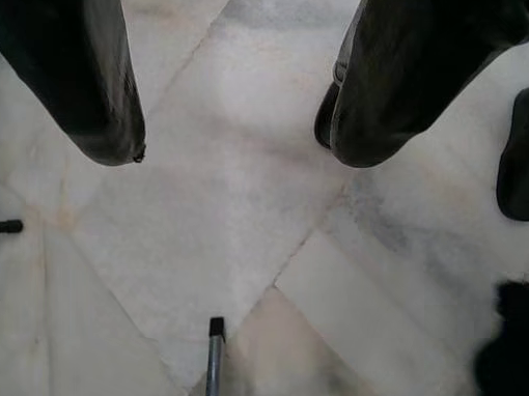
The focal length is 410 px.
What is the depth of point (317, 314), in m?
0.595
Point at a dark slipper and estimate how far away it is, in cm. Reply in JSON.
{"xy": [527, 152], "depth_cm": 55.2}
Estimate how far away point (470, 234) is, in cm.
56.8
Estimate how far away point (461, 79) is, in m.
0.075
